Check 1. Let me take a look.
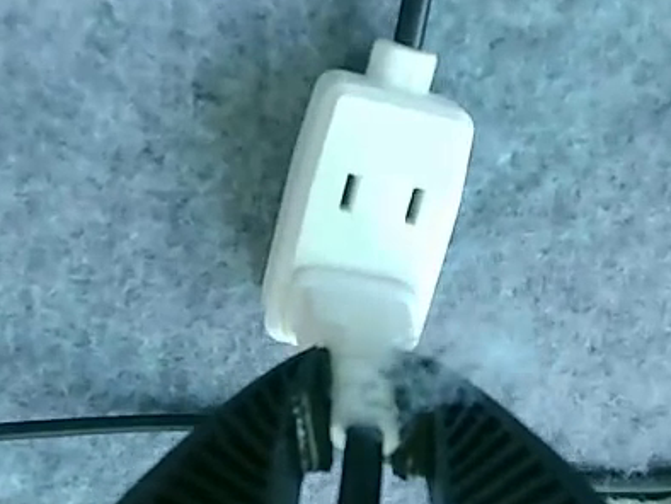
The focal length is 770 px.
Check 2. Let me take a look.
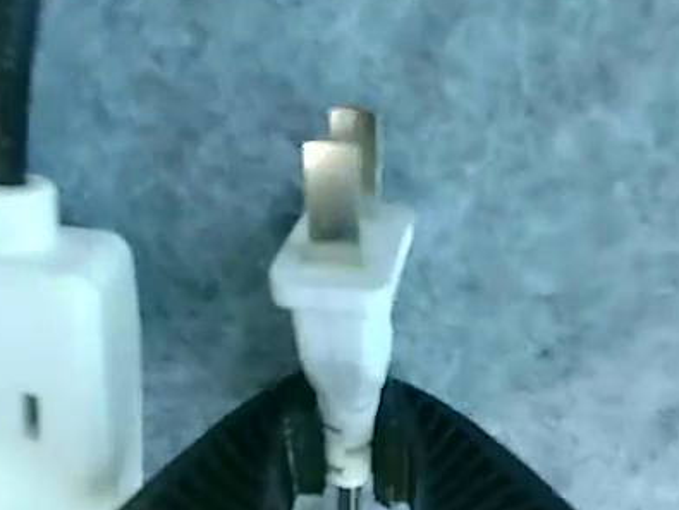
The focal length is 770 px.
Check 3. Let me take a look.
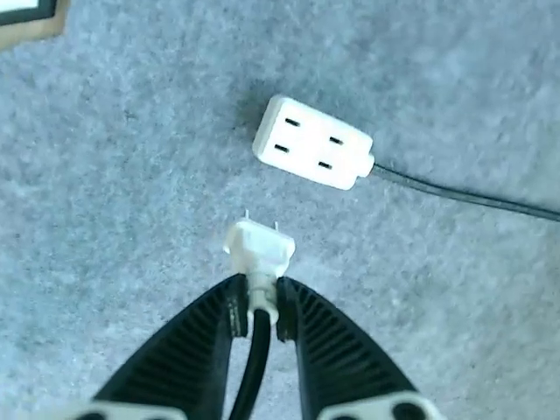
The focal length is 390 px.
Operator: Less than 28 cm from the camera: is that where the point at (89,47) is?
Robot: yep
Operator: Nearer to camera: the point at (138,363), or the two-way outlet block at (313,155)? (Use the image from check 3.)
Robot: point at (138,363)
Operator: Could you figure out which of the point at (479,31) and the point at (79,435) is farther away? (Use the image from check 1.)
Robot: point at (79,435)
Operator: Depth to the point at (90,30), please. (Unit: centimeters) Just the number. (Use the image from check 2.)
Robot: 9.7
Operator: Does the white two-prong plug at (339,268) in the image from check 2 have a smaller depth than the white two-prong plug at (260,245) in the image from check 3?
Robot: yep
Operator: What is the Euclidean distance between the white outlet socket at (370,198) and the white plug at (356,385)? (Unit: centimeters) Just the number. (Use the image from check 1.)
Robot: 3.0
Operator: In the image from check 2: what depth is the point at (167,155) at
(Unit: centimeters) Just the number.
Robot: 10.3
